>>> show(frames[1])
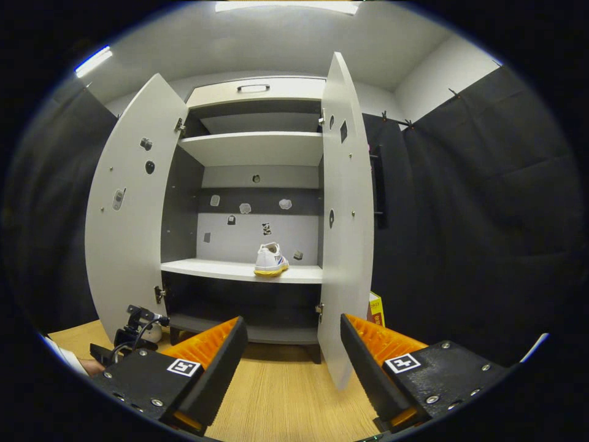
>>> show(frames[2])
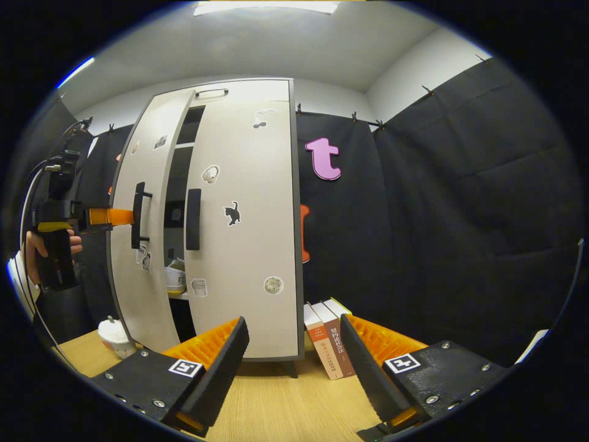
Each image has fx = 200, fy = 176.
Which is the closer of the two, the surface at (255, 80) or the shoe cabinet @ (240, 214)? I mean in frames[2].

The shoe cabinet @ (240, 214).

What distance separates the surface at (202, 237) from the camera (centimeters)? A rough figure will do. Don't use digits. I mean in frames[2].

Forty centimetres.

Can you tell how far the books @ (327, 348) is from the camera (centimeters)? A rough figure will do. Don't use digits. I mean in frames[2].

Forty-two centimetres.

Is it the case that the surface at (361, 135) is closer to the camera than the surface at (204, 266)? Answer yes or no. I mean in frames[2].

No.

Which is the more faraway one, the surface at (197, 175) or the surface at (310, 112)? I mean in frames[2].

The surface at (310, 112).

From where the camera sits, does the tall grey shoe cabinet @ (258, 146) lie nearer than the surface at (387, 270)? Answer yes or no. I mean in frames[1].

Yes.

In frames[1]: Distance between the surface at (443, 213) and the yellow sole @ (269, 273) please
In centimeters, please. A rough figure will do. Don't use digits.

Eighty-nine centimetres.

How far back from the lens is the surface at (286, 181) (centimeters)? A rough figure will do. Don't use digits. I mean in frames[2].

Forty-five centimetres.

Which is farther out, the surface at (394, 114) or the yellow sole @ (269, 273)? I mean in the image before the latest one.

The surface at (394, 114).

